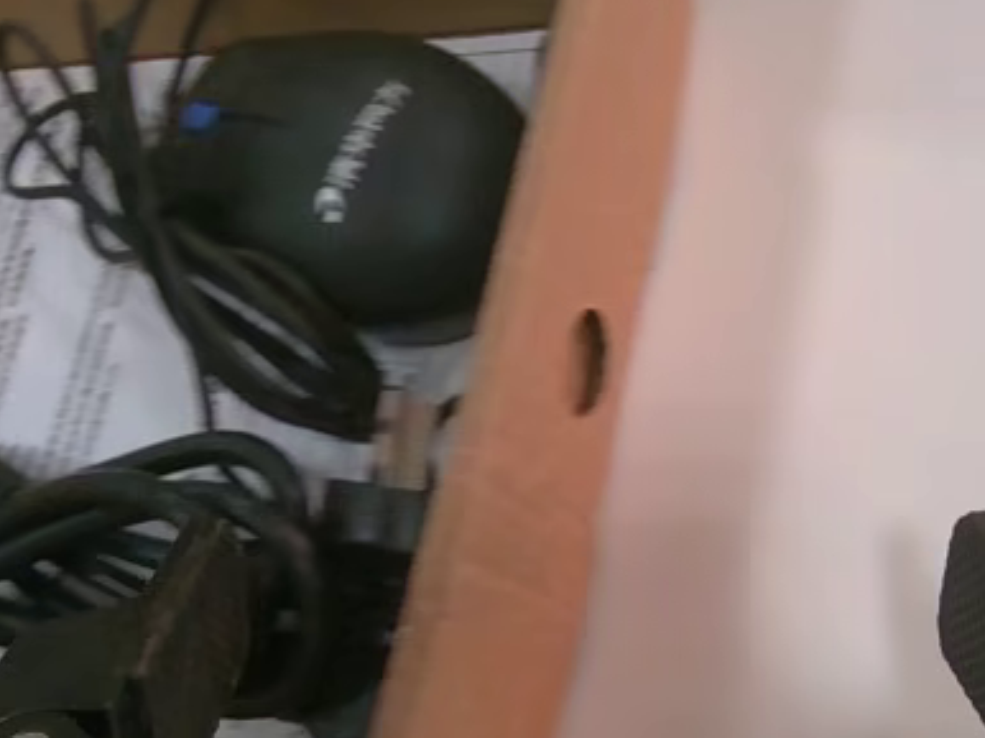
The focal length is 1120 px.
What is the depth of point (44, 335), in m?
0.27
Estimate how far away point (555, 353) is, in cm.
18.0
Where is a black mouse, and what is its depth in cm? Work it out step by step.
Position in the image: (340, 144)
Edges: (297, 270), (417, 39)
Size in the image = √((417 − 297)² + (270 − 39)²) = 260 px
Actual size ≈ 5.0 cm
Depth = focal length × actual size / size in the image = 1120 × 5.0 / 260 = 21.5 cm
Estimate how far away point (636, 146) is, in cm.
20.4
